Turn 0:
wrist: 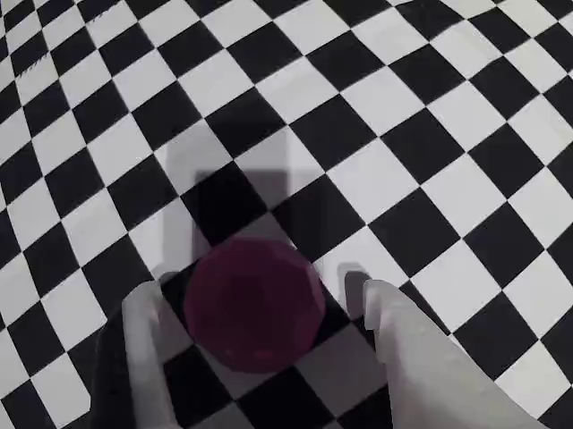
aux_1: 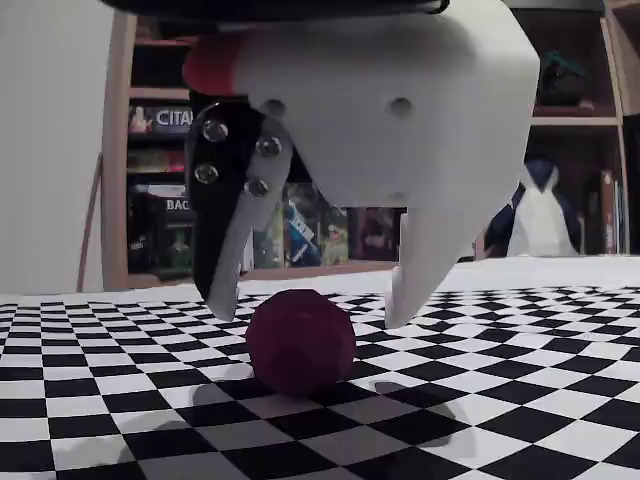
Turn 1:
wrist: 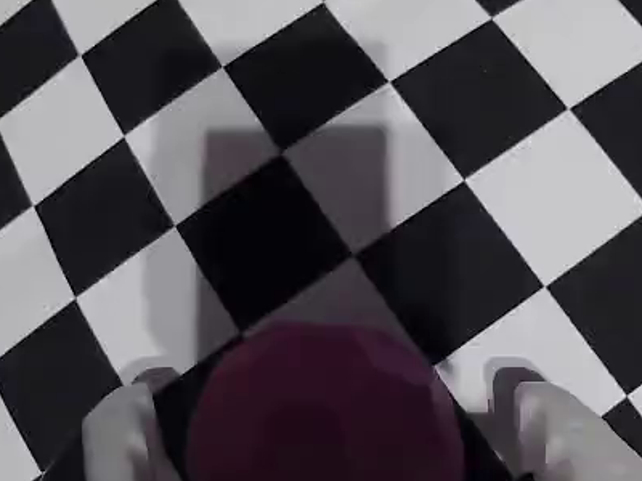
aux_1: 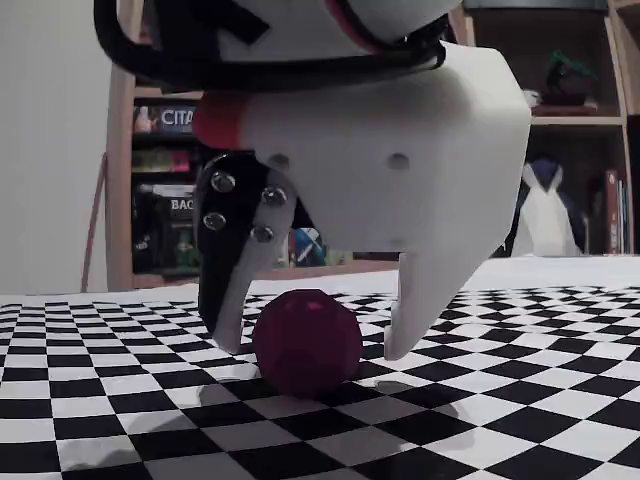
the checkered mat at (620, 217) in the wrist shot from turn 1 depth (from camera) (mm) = 127
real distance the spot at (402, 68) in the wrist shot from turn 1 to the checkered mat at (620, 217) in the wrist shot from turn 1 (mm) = 42
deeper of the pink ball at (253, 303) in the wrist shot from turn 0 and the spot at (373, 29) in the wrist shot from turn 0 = spot at (373, 29) in the wrist shot from turn 0
